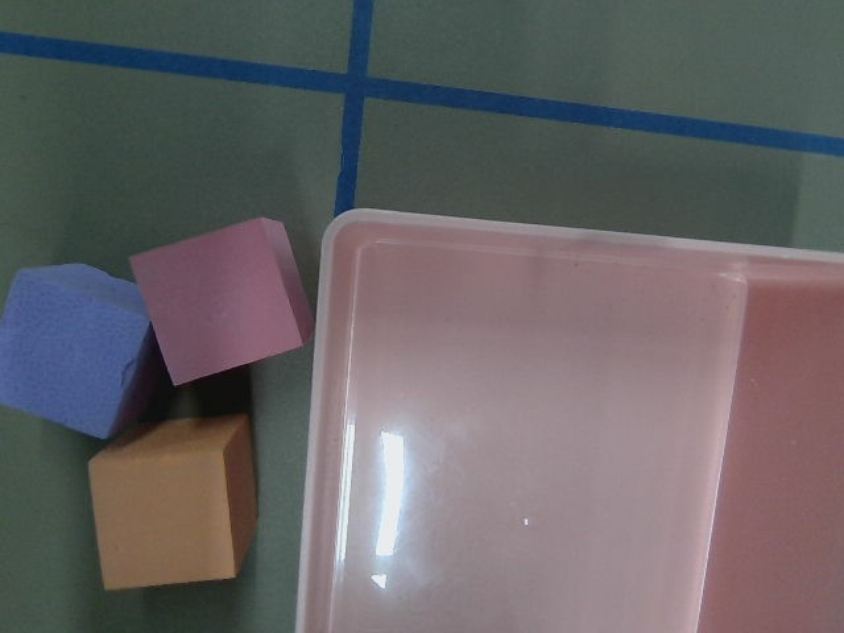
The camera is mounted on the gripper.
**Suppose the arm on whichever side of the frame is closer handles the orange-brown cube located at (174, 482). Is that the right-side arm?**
no

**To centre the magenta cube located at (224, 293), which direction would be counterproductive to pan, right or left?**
right

